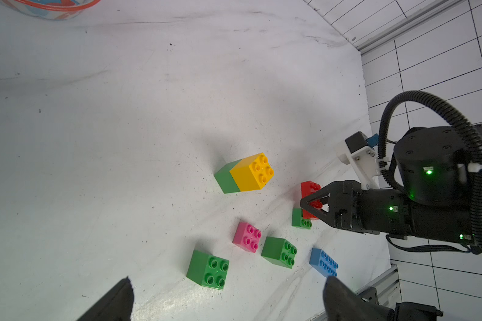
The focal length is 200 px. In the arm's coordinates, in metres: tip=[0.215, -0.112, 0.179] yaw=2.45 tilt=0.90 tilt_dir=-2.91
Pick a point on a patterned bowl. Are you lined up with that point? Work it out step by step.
Patterned bowl: at (46, 2)
Spot straight below the gripper: (129, 245)
Gap right in the image ≈ -0.098 m
Gap up in the image ≈ 0.220 m
Image right, in the arm's axes = (cos(yaw), sin(yaw)) = (cos(2.45), sin(2.45)) = (-0.770, 0.638)
Image up, in the arm's axes = (-sin(yaw), cos(yaw)) = (-0.638, -0.770)
Move = gap right · image right + gap up · image up = -0.098 · (-0.770, 0.638) + 0.220 · (-0.638, -0.770) = (-0.065, -0.232) m
New position = tip + move = (0.215, -0.112) + (-0.065, -0.232) = (0.150, -0.344) m
Length of the move = √((-0.065)² + (-0.232)²) = 0.241 m
Lined up (within 0.02 m)? 0.241 ≥ 0.02, so no
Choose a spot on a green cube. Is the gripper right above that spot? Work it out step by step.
Green cube: at (208, 268)
Spot straight below the gripper: (129, 245)
Gap right in the image ≈ 0.076 m
Gap up in the image ≈ -0.025 m
Image right, in the arm's axes = (cos(yaw), sin(yaw)) = (cos(2.45), sin(2.45)) = (-0.770, 0.638)
Image up, in the arm's axes = (-sin(yaw), cos(yaw)) = (-0.638, -0.770)
Move = gap right · image right + gap up · image up = 0.076 · (-0.770, 0.638) + (-0.025) · (-0.638, -0.770) = (-0.043, 0.068) m
New position = tip + move = (0.215, -0.112) + (-0.043, 0.068) = (0.172, -0.044) m
Length of the move = √((-0.043)² + 0.068²) = 0.080 m
Lined up (within 0.02 m)? 0.080 ≥ 0.02, so no
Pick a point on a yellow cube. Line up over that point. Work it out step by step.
Yellow cube: at (251, 173)
Spot straight below the gripper: (129, 245)
Gap right in the image ≈ 0.109 m
Gap up in the image ≈ 0.075 m
Image right, in the arm's axes = (cos(yaw), sin(yaw)) = (cos(2.45), sin(2.45)) = (-0.770, 0.638)
Image up, in the arm's axes = (-sin(yaw), cos(yaw)) = (-0.638, -0.770)
Move = gap right · image right + gap up · image up = 0.109 · (-0.770, 0.638) + 0.075 · (-0.638, -0.770) = (-0.132, 0.012) m
New position = tip + move = (0.215, -0.112) + (-0.132, 0.012) = (0.083, -0.100) m
Length of the move = √((-0.132)² + 0.012²) = 0.133 m
Lined up before moving (within 0.02 m)? 0.133 ≥ 0.02, so no
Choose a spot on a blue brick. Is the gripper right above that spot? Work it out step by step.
Blue brick: at (322, 261)
Spot straight below the gripper: (129, 245)
Gap right in the image ≈ 0.345 m
Gap up in the image ≈ -0.051 m
Image right, in the arm's axes = (cos(yaw), sin(yaw)) = (cos(2.45), sin(2.45)) = (-0.770, 0.638)
Image up, in the arm's axes = (-sin(yaw), cos(yaw)) = (-0.638, -0.770)
Move = gap right · image right + gap up · image up = 0.345 · (-0.770, 0.638) + (-0.051) · (-0.638, -0.770) = (-0.233, 0.259) m
New position = tip + move = (0.215, -0.112) + (-0.233, 0.259) = (-0.018, 0.147) m
Length of the move = √((-0.233)² + 0.259²) = 0.348 m
Lined up (within 0.02 m)? 0.348 ≥ 0.02, so no
